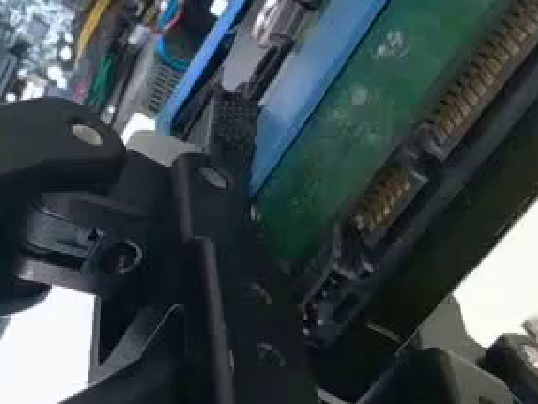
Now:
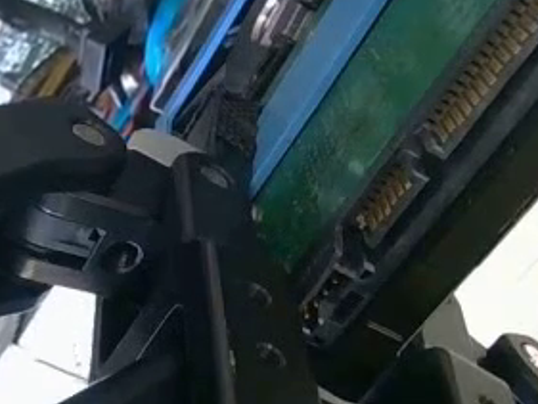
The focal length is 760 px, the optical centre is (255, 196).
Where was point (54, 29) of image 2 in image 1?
out of view
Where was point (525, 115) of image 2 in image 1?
on the gripper
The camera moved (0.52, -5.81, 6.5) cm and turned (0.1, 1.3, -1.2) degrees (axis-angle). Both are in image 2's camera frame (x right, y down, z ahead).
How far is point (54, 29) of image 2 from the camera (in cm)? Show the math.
In image 1: out of view, so can't triangulate
Depth by eye ~ 17.3 cm
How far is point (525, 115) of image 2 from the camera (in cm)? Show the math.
In image 1: it moves with the camera, so can't triangulate
Depth by eye ~ 9.2 cm
